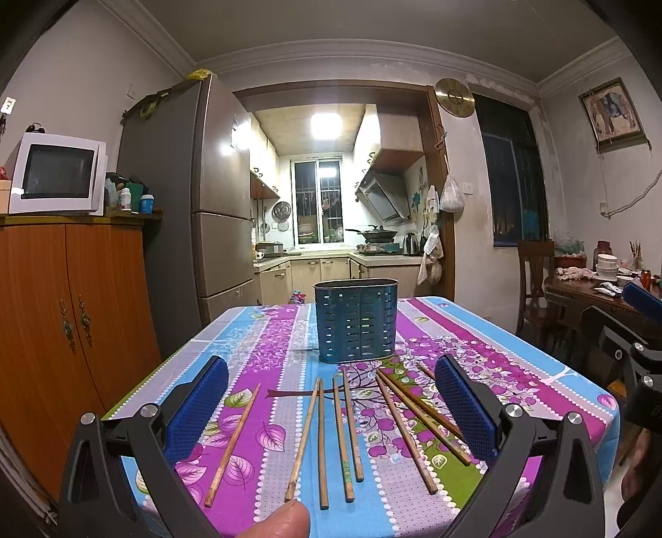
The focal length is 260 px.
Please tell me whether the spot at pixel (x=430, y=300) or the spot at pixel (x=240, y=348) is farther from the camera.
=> spot at pixel (x=430, y=300)
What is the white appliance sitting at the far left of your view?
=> A microwave oven
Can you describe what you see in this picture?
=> Two gripper jaws with blue pads reach over a table with a colourful floral cloth, where wooden chopsticks lie around a perforated holder, with a fridge, a cabinet and a small kitchen behind.
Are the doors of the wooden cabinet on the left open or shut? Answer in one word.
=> Shut
